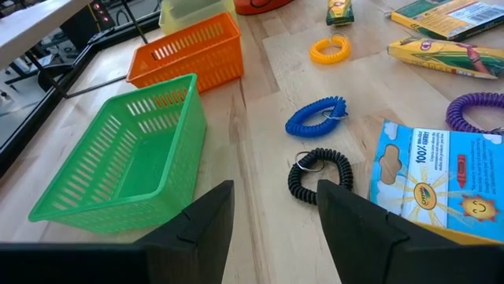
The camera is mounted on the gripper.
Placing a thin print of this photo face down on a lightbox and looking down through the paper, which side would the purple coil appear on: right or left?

left

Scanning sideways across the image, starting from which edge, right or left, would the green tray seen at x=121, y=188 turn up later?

right

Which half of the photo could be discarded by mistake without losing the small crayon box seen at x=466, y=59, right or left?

left

